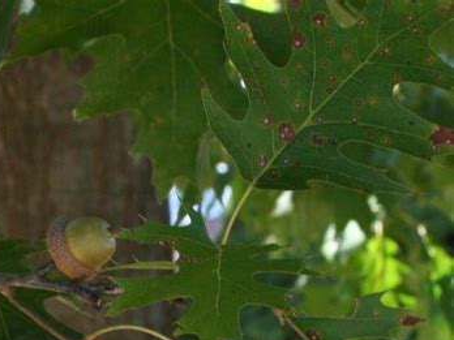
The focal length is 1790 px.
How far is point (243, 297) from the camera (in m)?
0.54
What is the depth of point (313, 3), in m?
0.56
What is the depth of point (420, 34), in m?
0.55
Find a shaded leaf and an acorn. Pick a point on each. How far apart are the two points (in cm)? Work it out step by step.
Shaded leaf: at (206, 282), depth: about 53.8 cm
Acorn: at (80, 245), depth: about 55.9 cm
Offset in the image plane: about 4.0 cm
Depth offset = 55.9 - 53.8 = 2.1 cm
Straight-line distance = sqrt(offset in the image plane^2 + depth offset^2) = sqrt(4.0^2 + 2.1^2) = 4.5 cm
